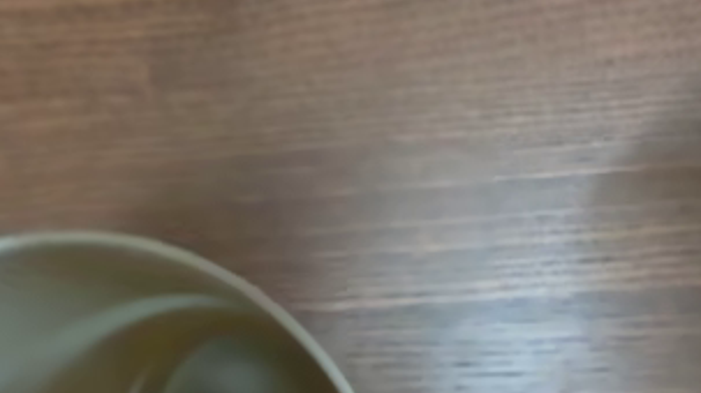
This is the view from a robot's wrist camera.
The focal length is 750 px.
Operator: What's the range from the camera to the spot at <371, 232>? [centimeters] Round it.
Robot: About 27cm.
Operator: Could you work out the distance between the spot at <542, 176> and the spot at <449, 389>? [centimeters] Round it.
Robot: About 8cm apart.
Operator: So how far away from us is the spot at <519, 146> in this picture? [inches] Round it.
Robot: Roughly 11in.
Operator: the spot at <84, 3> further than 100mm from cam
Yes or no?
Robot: yes
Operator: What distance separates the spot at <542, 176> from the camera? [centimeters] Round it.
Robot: Its depth is about 28cm.
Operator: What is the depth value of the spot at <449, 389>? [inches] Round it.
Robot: Roughly 10in.
